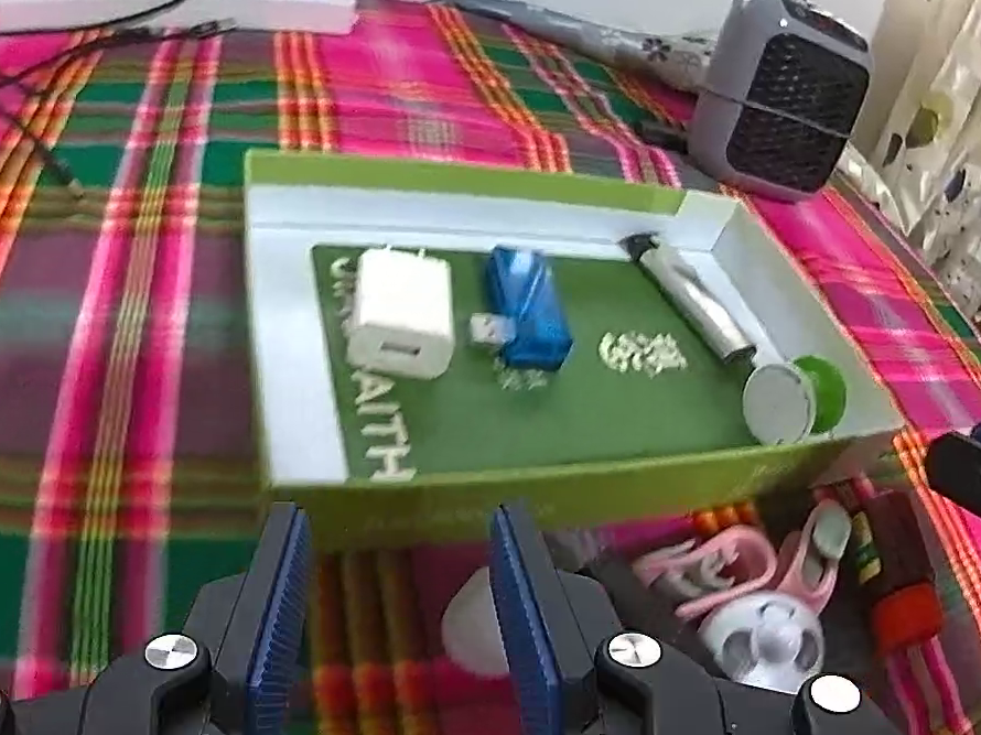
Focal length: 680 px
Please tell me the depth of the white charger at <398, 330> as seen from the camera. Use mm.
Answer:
Approximately 215mm.
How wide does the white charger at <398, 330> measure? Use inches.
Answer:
Approximately 1.3in.
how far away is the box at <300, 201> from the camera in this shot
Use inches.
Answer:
Approximately 10.4in.
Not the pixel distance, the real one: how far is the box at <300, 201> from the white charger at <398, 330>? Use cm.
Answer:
Approximately 8.1cm.
